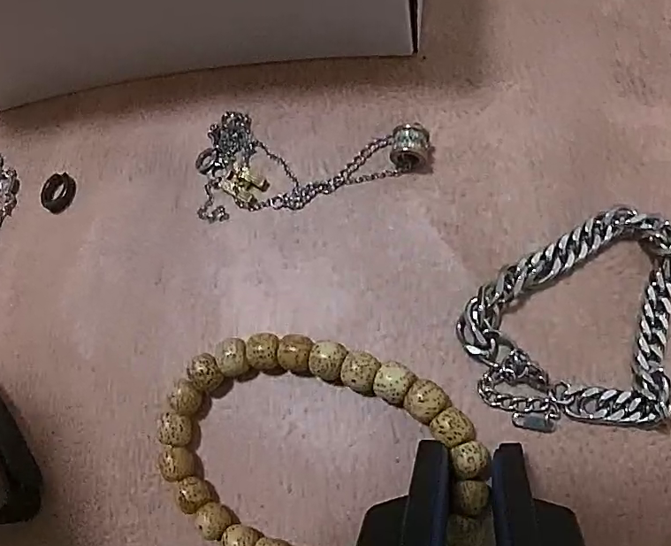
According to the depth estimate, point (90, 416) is 6 in from the camera.
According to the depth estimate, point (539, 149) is 6 in from the camera.
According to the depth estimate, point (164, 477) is 5 in from the camera.
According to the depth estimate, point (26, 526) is 6 in from the camera.
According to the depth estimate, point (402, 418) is 5 in from the camera.
